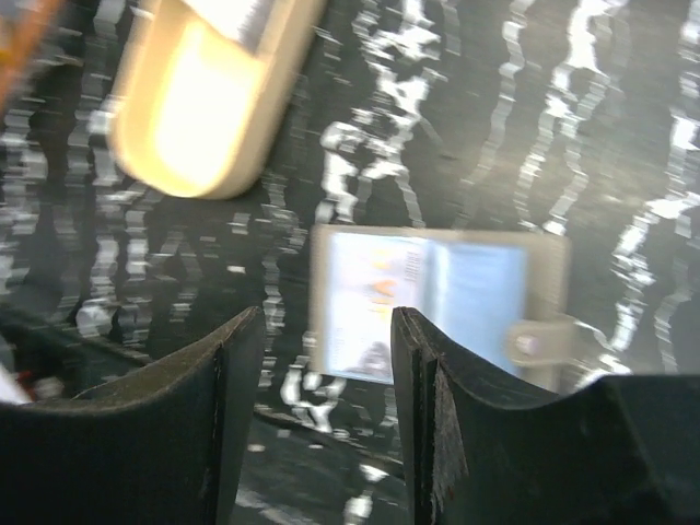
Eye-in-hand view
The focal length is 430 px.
### How far away does pixel (304, 418) sit from the point where this was shot?
31.4 cm

### How far away does pixel (147, 356) sit from the point where this was shot?
36.0 cm

### How far away does pixel (129, 395) sit from the point where this was shot?
7.1 cm

### How far away does pixel (15, 300) sit from the point where this was shot?
41.1 cm

